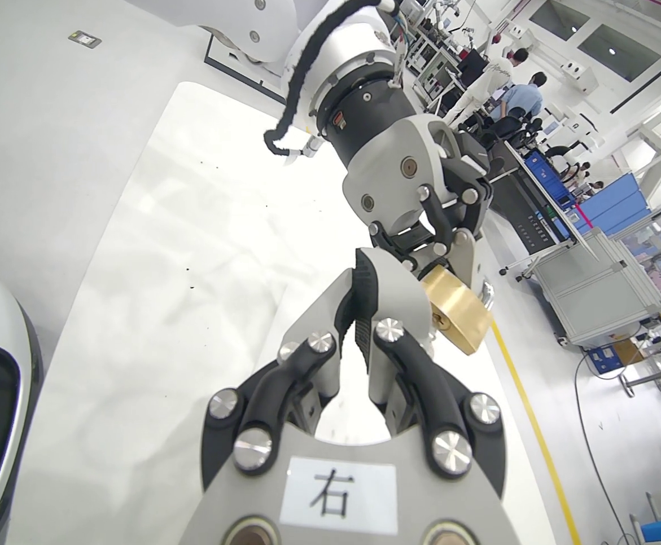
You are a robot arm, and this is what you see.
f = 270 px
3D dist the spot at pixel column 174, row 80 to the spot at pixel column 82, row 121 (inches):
31.2
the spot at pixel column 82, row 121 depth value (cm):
118.9
